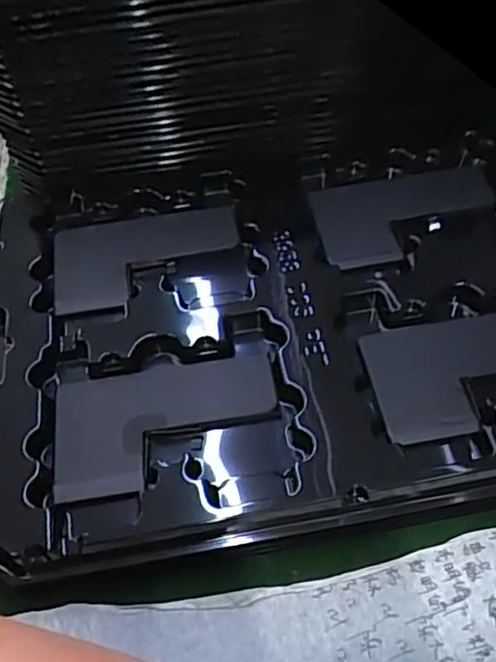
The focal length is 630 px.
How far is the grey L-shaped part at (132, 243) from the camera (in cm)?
32.2
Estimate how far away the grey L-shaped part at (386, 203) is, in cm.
32.8
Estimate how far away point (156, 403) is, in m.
0.264
